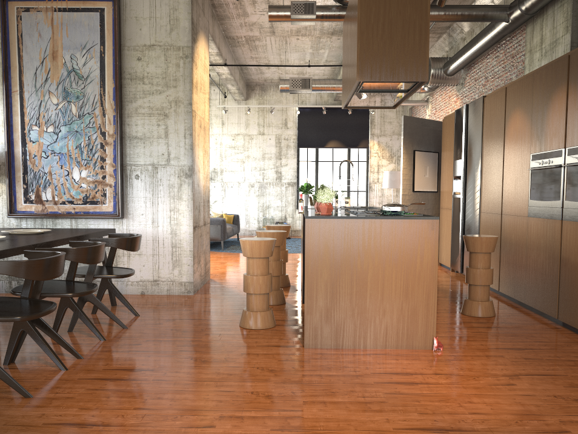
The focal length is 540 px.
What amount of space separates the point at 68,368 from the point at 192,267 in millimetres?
3338

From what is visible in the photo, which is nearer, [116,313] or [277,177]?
[116,313]

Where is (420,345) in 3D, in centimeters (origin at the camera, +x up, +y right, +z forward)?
(-122, 125, 506)

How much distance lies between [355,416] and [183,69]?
18.5 feet

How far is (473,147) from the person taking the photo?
900 centimetres

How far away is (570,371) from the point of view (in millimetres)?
4459

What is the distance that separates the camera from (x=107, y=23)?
7518 mm

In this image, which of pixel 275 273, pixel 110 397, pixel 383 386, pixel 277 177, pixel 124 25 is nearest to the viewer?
pixel 110 397

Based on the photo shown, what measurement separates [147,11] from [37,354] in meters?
4.95

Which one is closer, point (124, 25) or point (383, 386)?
point (383, 386)

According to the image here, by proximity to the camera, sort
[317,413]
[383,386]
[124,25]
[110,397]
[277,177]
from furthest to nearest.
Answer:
[277,177]
[124,25]
[383,386]
[110,397]
[317,413]

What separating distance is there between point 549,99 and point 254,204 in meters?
13.2

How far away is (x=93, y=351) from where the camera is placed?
4906 millimetres

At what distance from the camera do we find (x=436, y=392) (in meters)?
3.95

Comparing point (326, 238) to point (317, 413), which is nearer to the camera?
point (317, 413)

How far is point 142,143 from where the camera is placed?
7.64m

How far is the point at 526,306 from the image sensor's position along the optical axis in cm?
698

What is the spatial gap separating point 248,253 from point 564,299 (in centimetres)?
350

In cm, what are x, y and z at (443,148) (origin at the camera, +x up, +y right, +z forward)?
(137, 311, 1087)

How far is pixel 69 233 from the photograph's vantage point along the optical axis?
6.17 m

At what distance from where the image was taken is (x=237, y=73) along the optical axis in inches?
631

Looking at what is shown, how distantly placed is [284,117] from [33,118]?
464 inches

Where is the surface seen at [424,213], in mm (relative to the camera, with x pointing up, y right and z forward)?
(72, 3011, 11971)
